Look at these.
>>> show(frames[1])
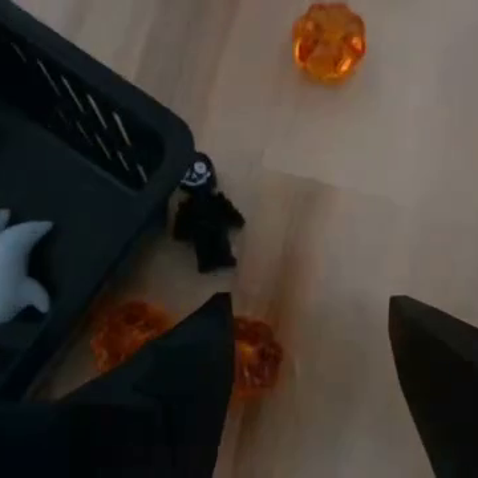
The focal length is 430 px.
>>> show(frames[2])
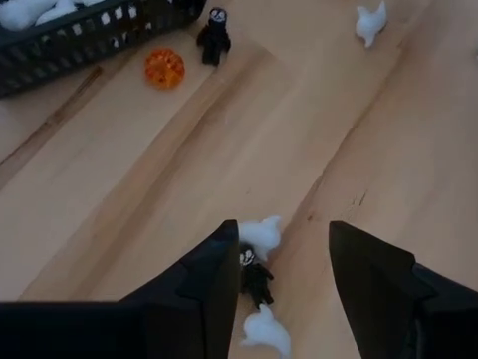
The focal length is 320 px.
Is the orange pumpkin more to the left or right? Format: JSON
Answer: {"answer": "left"}
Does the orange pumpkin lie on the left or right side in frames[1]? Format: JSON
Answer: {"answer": "right"}
